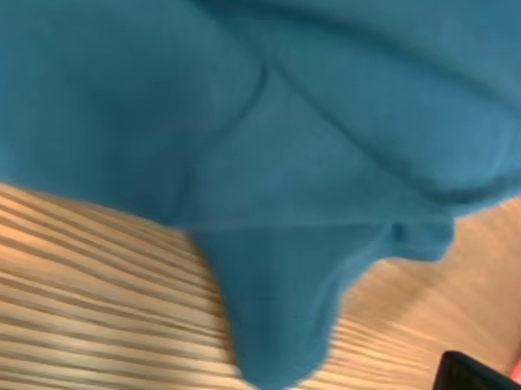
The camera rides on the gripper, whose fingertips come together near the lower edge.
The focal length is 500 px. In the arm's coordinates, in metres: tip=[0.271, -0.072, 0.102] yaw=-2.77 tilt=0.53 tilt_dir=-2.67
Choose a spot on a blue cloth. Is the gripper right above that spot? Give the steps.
Blue cloth: pixel (295, 85)
Where the gripper would land: (37, 179)
Offset right in the picture ≈ 0.123 m
Offset up in the picture ≈ 0.025 m
Picture right, in the arm's axes = (cos(yaw), sin(yaw)) = (cos(-2.77), sin(-2.77)) = (-0.932, -0.363)
Picture up, in the arm's axes = (-sin(yaw), cos(yaw)) = (0.363, -0.932)
Move = offset right × picture right + offset up × picture up = 0.123 × (-0.932, -0.363) + 0.025 × (0.363, -0.932) = (-0.106, -0.068) m
Goal = tip + move = (0.271, -0.072) + (-0.106, -0.068) = (0.165, -0.140) m
Distance to move = √((-0.106)² + (-0.068)²) = 0.126 m
Lined up (within 0.02 m)? 0.126 ≥ 0.02, so no
